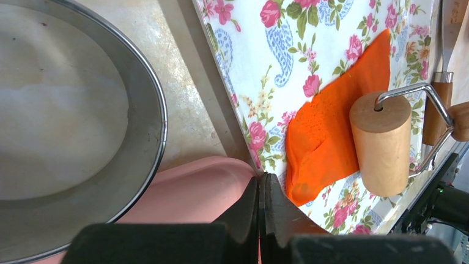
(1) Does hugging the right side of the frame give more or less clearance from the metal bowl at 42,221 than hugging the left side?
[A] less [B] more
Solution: B
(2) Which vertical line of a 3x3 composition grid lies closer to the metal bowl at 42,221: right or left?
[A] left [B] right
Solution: A
